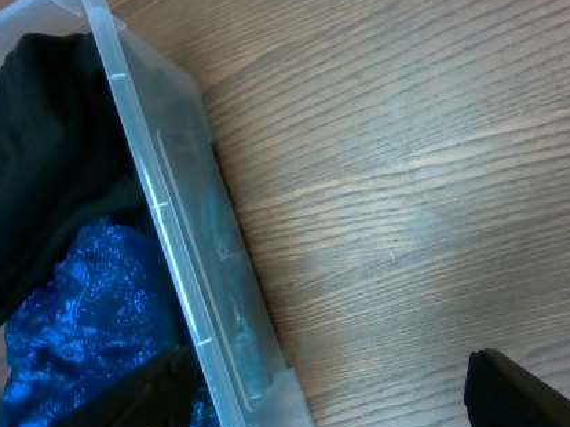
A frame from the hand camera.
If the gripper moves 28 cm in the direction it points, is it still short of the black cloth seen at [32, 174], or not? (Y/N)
N
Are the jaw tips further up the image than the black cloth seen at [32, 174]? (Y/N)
N
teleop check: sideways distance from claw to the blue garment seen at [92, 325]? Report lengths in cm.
left: 15.2
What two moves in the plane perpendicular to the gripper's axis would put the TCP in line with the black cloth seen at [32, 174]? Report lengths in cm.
left: 17.8 / down: 2.0
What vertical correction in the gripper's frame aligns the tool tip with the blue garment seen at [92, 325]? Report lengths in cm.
down: 11.6
